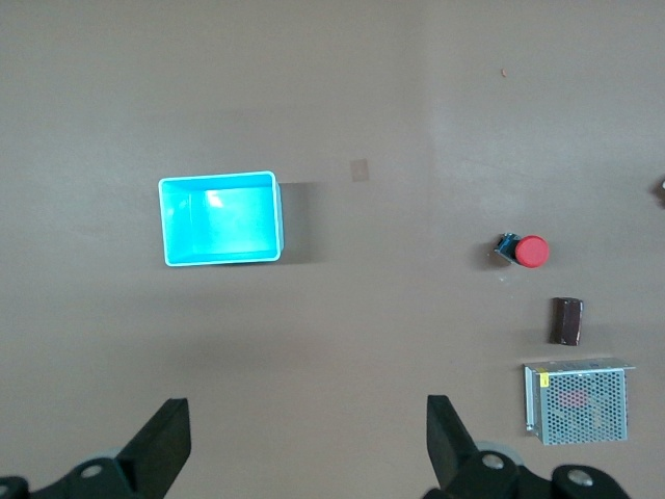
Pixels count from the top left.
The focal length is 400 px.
range to the spot at <428, 161> - 0.54 m
table pixel - <307, 438>
